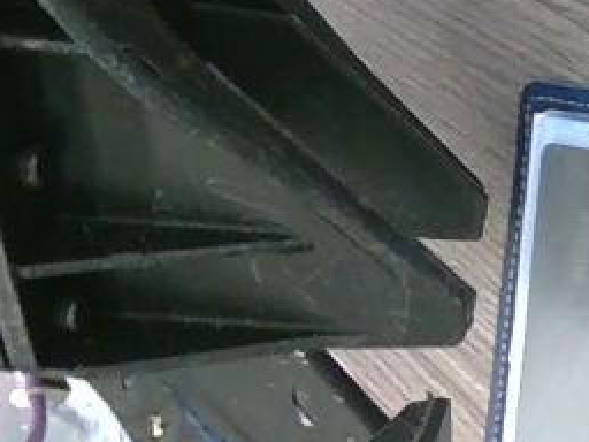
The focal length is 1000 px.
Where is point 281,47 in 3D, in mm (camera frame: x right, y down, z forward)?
(-1, -35, 210)

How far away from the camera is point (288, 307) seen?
19.4 centimetres

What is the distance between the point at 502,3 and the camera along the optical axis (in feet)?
0.76

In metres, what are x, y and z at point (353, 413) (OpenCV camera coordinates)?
(0.017, 0.056, 0.289)

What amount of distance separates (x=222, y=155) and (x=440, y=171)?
2.28 inches

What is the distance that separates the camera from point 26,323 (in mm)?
187

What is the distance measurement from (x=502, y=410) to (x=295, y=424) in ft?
0.35

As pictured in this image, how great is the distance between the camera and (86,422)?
458mm

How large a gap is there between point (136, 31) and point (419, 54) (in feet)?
0.35

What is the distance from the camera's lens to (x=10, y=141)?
0.17 m

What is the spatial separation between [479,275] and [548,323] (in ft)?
0.12

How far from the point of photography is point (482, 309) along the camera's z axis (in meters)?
0.24

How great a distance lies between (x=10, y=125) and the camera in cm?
17.4

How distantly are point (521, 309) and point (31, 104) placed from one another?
0.10 metres

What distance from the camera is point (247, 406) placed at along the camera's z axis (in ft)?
1.12

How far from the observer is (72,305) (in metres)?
0.20

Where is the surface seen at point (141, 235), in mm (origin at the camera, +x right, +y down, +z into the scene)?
(-26, 3, 187)

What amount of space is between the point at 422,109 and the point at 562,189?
64 millimetres
